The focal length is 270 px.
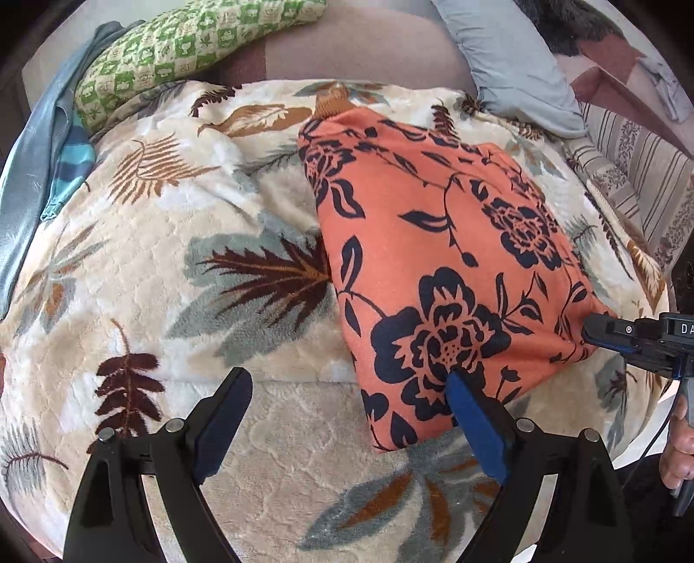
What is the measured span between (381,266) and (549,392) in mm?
174

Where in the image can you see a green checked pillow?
(187, 39)

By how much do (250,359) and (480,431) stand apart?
122mm

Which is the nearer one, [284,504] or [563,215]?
[284,504]

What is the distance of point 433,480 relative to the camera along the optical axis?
0.125m

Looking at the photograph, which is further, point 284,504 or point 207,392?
point 207,392

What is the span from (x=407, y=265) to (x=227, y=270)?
0.128 m

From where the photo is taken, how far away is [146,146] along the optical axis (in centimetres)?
24.9

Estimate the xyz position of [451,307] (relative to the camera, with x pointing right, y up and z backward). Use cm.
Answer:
(5.3, -0.5, -12.7)

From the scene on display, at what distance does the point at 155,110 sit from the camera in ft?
0.926

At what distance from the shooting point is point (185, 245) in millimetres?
187

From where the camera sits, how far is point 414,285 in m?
0.125

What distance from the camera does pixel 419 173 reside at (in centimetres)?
16.6

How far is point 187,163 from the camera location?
0.782ft

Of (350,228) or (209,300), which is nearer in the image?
(350,228)

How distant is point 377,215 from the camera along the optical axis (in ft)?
0.453

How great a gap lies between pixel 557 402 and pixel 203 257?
0.307 meters

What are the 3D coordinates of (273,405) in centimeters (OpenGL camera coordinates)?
(-4.1, -6.1, -13.8)
